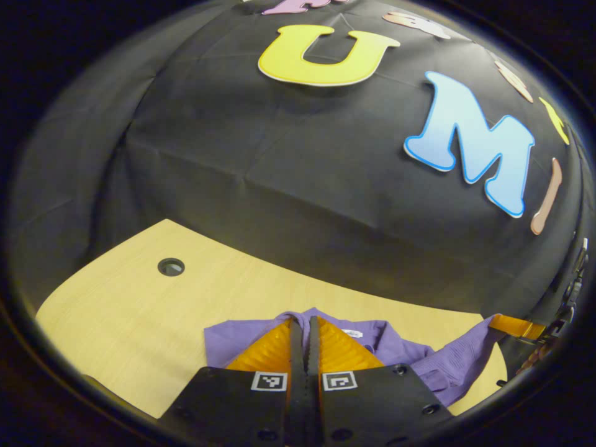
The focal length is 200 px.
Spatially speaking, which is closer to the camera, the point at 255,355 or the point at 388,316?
the point at 255,355

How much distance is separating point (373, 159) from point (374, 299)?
0.39 metres

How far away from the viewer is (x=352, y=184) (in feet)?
1.36

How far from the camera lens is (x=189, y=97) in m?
0.41

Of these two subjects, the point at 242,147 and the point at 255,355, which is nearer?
the point at 255,355

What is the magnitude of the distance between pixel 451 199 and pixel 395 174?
15.0 cm

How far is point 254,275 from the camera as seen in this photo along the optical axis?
421mm

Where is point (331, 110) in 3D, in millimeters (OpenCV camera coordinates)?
(72, -290, 375)

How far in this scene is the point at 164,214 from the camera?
1.824ft

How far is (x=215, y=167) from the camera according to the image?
1.531ft

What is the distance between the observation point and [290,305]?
1.205 ft

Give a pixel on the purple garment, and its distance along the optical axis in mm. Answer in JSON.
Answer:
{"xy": [236, 338], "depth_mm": 240}

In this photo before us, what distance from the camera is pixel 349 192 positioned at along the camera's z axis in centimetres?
41.9

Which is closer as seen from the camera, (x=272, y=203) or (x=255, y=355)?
(x=255, y=355)

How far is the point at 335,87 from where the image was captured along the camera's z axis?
1.165 feet

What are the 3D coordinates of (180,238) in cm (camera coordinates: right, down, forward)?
(-30.1, 4.1, 44.6)

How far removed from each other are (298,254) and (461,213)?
0.42m

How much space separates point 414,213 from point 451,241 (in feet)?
0.42

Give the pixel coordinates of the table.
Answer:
[112, 303]
